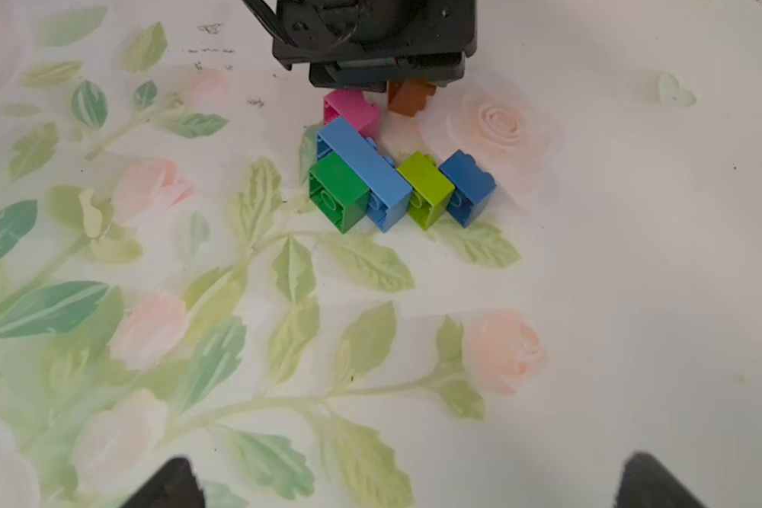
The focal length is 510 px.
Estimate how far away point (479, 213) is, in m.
0.337
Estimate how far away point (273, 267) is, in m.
0.298
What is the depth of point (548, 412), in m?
0.289
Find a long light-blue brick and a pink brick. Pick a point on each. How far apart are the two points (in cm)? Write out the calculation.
Long light-blue brick: pixel (363, 167), depth ≈ 30.2 cm
Pink brick: pixel (352, 107), depth ≈ 32.8 cm
Offset across the image ≈ 3.8 cm
Depth offset = 32.8 − 30.2 = 2.6 cm
Distance = √(offset across the image² + depth offset²) = √(3.8² + 2.6²) = 4.6 cm
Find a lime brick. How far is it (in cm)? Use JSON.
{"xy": [423, 189], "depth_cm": 30.6}
